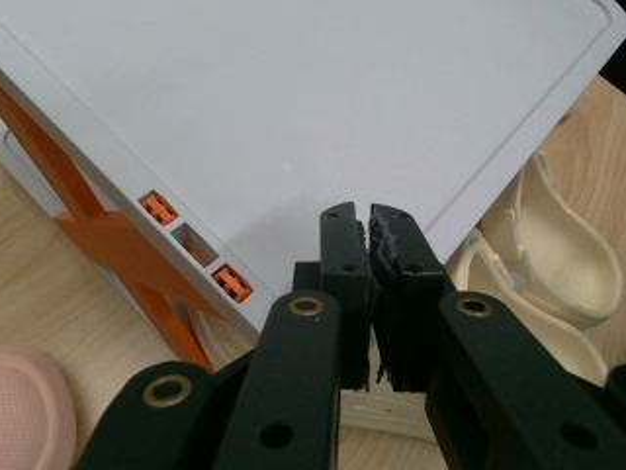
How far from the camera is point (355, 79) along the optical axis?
0.142 meters

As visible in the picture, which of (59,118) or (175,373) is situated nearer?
(175,373)

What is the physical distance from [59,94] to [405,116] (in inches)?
3.99

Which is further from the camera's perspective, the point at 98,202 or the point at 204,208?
the point at 98,202

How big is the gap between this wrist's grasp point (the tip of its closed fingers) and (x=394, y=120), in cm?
5.3

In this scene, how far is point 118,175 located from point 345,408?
206 millimetres

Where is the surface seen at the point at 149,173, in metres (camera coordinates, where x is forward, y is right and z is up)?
(0.109, -0.041, 0.016)

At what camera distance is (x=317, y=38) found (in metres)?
0.145

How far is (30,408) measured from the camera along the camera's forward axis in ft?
0.660

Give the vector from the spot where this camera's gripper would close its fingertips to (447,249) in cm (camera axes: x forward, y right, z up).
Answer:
(0.4, 2.6, 0.3)

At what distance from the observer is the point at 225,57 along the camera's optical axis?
133mm

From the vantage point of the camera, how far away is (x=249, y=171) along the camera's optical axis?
0.117m

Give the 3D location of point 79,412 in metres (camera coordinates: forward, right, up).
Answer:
(0.229, -0.126, -0.095)

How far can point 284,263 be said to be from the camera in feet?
0.350

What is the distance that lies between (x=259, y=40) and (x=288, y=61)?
1.2 cm

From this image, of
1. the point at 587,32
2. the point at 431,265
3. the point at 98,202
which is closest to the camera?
the point at 431,265

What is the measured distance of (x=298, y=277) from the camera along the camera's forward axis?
0.286 ft

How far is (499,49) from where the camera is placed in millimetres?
167

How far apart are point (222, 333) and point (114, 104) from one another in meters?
0.162

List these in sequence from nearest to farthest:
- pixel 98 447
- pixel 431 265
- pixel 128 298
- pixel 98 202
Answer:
1. pixel 98 447
2. pixel 431 265
3. pixel 98 202
4. pixel 128 298

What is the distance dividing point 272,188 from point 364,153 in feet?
0.105

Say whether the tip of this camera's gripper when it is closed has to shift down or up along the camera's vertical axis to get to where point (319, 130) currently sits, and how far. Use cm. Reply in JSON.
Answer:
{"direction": "up", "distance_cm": 3.9}

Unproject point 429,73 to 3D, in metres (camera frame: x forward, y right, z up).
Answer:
(0.151, 0.042, 0.058)

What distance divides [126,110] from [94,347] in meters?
0.178

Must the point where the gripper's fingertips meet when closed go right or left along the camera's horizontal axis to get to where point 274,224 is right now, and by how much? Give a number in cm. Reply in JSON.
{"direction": "left", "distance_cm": 2.2}

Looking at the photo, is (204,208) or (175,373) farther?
(204,208)

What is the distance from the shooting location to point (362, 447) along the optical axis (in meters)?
0.251
